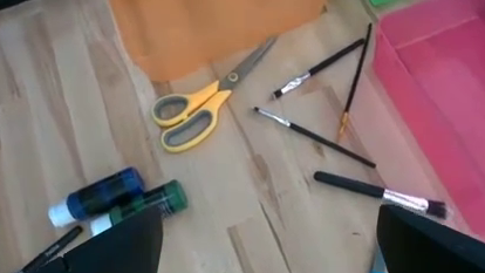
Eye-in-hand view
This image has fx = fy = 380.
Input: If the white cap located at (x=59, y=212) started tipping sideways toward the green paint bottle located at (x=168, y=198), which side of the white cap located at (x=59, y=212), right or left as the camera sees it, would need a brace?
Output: right
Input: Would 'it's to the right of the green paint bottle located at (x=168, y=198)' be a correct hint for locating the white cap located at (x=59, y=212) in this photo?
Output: no
